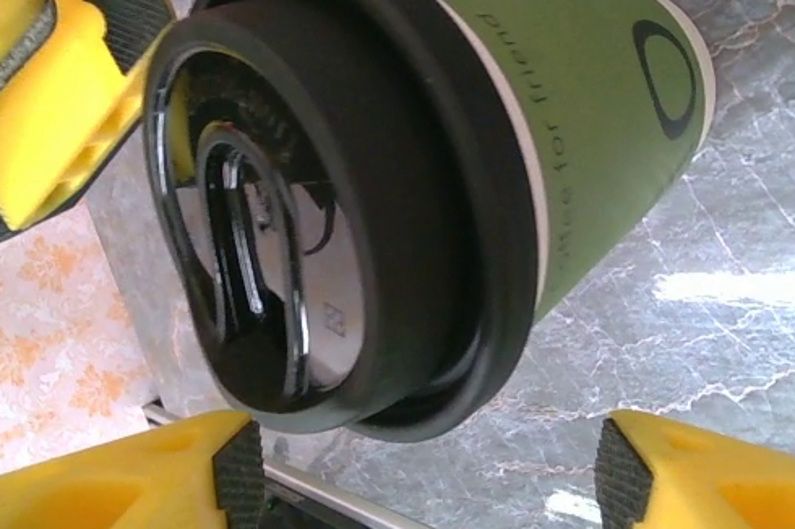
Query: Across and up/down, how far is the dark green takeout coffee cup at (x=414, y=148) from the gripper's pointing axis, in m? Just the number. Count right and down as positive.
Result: -0.002, -0.041
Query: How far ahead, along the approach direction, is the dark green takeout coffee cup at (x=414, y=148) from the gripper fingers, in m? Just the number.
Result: 0.011
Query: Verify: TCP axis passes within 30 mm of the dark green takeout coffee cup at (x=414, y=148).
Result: No
